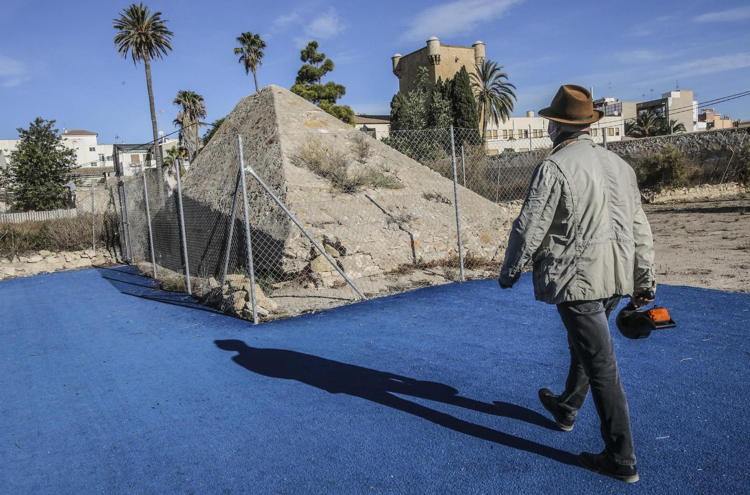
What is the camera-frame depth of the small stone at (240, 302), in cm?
685.2
